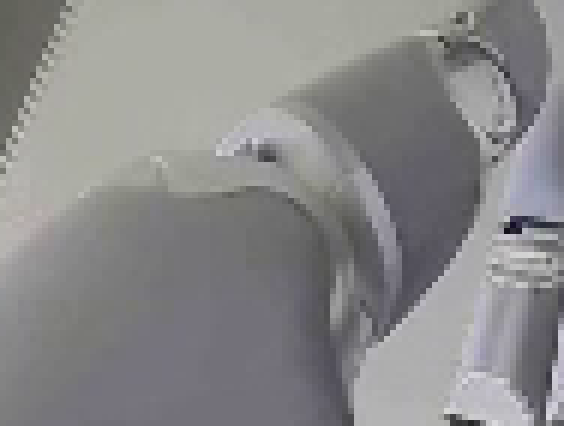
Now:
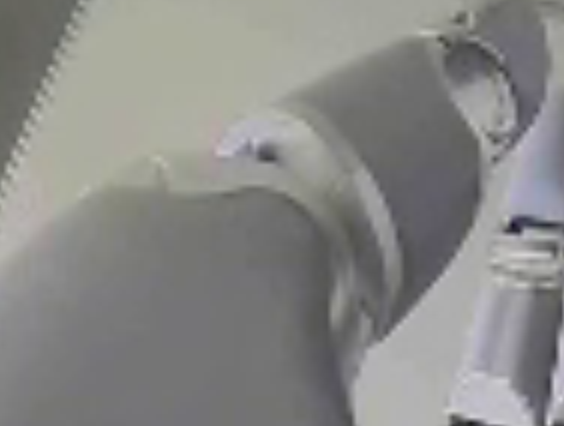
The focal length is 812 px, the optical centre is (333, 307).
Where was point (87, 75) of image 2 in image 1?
[83, 55]
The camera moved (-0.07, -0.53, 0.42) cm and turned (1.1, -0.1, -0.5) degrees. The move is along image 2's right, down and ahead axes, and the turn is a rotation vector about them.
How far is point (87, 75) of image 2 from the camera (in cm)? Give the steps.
In image 1: (83, 55)
Lens distortion: too large to triangulate
Depth ≈ 125.9 cm
